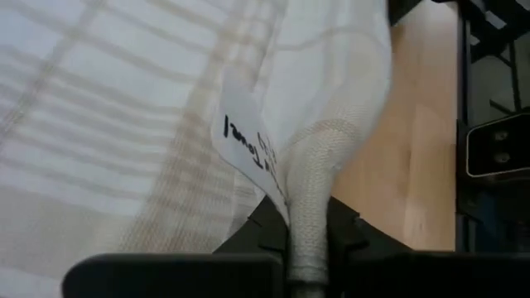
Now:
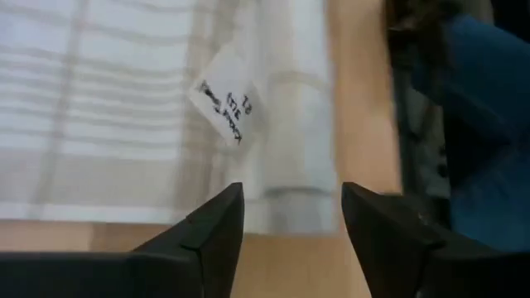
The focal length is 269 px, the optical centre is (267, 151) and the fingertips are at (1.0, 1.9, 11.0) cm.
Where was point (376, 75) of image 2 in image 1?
[440, 204]
